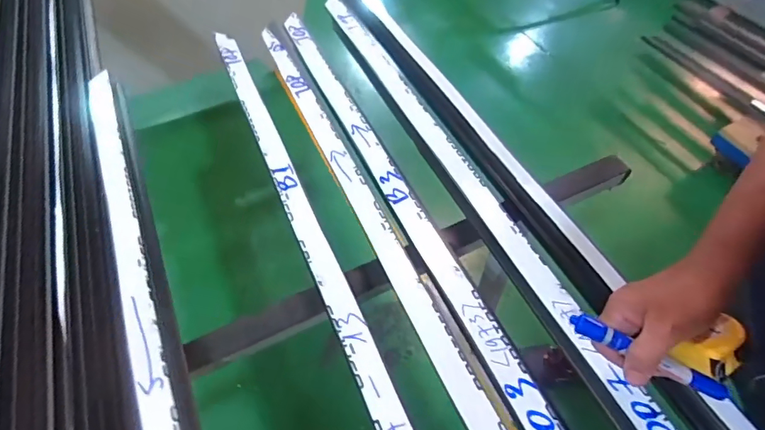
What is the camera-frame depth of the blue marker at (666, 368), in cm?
42.5
